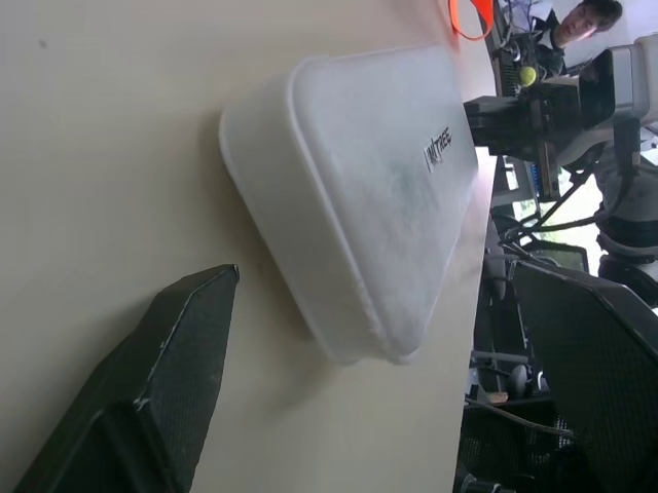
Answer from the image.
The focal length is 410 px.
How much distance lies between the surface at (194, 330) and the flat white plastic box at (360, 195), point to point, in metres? 0.048
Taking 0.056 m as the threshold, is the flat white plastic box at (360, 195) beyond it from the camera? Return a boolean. True
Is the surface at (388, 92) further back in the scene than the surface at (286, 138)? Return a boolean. True
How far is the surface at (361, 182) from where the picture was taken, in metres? 0.098
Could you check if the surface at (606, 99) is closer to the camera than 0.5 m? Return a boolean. True
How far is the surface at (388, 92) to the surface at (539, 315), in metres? 0.079
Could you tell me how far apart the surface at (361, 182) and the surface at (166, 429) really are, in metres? 0.065
